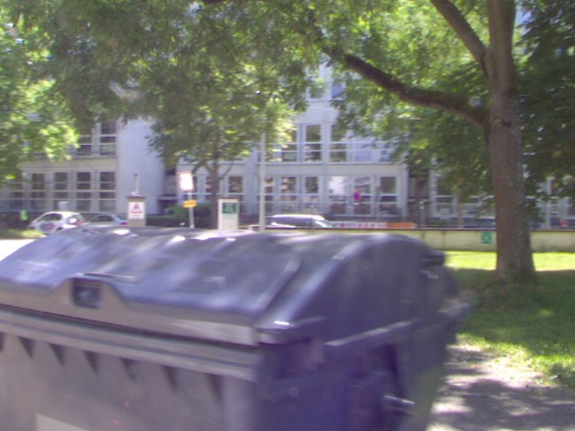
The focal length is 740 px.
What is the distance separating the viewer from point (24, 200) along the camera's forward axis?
51.5m

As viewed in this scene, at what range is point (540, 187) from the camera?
15.2m

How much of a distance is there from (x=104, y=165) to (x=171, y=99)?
113ft

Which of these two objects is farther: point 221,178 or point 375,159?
point 375,159

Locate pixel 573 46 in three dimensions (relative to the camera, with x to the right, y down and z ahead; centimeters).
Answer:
(570, -328, 1572)

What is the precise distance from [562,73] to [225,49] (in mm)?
8254

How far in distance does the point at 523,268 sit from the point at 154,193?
46607 mm

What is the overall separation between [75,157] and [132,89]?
38746mm

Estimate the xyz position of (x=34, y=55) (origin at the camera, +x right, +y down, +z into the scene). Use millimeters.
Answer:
(-3743, -2287, 10574)

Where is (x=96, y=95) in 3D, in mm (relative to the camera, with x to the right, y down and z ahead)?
(-3001, -1812, 11321)

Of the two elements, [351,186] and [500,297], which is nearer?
[500,297]

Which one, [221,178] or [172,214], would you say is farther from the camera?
[172,214]

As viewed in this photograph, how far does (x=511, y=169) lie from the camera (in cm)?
1135

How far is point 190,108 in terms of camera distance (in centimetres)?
1751

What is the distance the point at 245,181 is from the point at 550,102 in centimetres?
4114

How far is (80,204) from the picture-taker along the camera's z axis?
2011 inches

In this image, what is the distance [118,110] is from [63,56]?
343 centimetres

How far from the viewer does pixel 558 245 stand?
88.0ft

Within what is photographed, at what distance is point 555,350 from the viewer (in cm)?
730

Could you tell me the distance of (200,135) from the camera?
730 inches

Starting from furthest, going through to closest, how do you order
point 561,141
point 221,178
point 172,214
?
point 172,214 → point 221,178 → point 561,141

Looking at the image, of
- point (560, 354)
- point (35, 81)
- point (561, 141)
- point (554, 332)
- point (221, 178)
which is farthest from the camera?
point (221, 178)

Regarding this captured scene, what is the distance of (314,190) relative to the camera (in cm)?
5642
